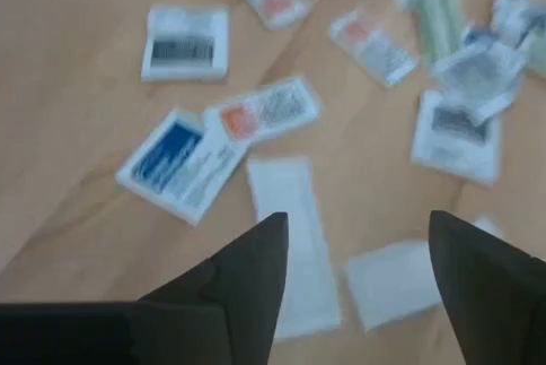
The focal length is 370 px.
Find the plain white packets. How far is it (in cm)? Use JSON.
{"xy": [297, 241], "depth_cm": 18.6}
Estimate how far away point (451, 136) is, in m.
0.227
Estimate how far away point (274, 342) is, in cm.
16.4
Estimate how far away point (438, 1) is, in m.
0.282
